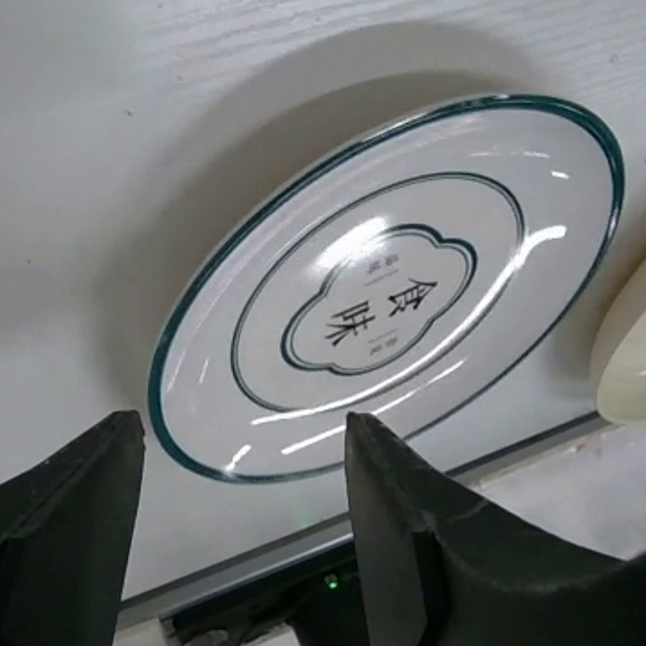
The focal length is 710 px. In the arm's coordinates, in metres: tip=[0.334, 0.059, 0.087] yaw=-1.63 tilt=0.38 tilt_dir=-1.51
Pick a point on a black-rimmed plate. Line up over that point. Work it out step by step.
Black-rimmed plate: pixel (388, 314)
Where the gripper would land: (148, 227)
Offset right in the image ≈ 0.082 m
Offset up in the image ≈ -0.064 m
Image right, in the arm's axes = (cos(yaw), sin(yaw)) = (cos(-1.63), sin(-1.63)) = (-0.059, -0.998)
Image up, in the arm's axes = (-sin(yaw), cos(yaw)) = (0.998, -0.059)
Move = offset right × image right + offset up × image up = 0.082 × (-0.059, -0.998) + (-0.064) × (0.998, -0.059) = (-0.069, -0.078) m
Goal = tip + move = (0.334, 0.059) + (-0.069, -0.078) = (0.265, -0.019) m
Length of the move = √((-0.069)² + (-0.078)²) = 0.104 m
Lined up before moving (within 0.02 m)? 0.104 ≥ 0.02, so no
